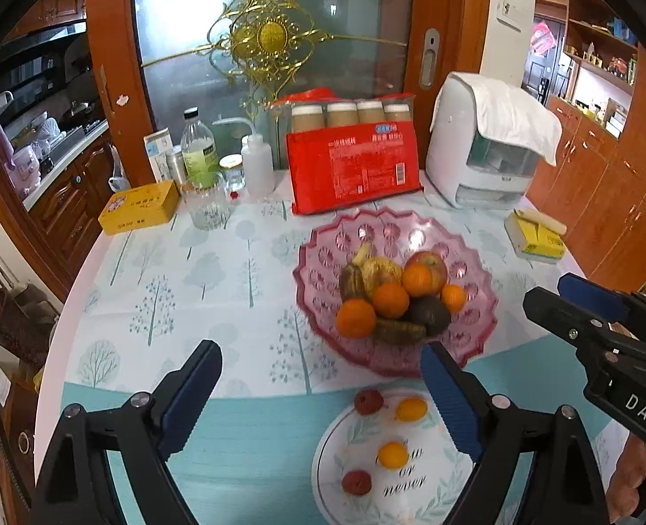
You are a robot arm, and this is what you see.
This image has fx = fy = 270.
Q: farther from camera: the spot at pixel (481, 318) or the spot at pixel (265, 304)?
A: The spot at pixel (265, 304) sits farther back.
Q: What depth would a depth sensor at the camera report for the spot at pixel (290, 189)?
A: The depth is 57.6 centimeters.
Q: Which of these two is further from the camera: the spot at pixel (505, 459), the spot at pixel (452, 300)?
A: The spot at pixel (452, 300) is further away.
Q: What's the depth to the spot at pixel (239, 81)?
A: That's 49.0 centimeters.
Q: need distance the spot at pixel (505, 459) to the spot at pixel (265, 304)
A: Looks like 36.2 centimeters.
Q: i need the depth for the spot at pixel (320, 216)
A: Approximately 51.5 centimeters.
